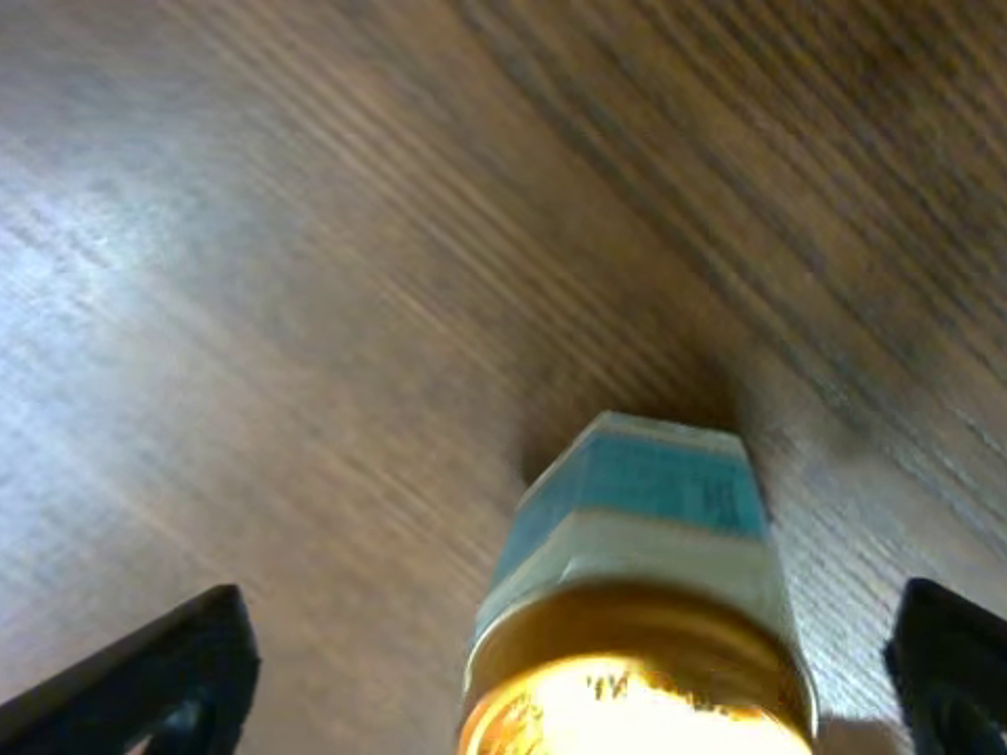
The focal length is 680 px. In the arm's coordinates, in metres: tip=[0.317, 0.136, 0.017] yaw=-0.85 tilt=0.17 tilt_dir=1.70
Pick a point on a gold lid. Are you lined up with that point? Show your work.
Gold lid: at (628, 609)
Where the gripper would land: (594, 519)
Gap right in the picture ≈ 0.009 m
Gap up in the picture ≈ 0.019 m (as if seen from straight overhead; perspective puts the point's pixel below the landing spot)
Picture right, in the arm's axes = (cos(yaw), sin(yaw)) = (cos(-0.85), sin(-0.85)) = (0.660, -0.751)
Picture up, in the arm's axes = (-sin(yaw), cos(yaw)) = (0.751, 0.660)
Move = gap right × picture right + gap up × picture up = 0.009 × (0.660, -0.751) + 0.019 × (0.751, 0.660) = (0.020, 0.006) m
Goal = tip + move = (0.317, 0.136) + (0.020, 0.006) = (0.337, 0.142) m
Distance to move = √(0.020² + 0.006²) = 0.021 m
Lined up (within 0.02 m)? 0.021 ≥ 0.02, so no
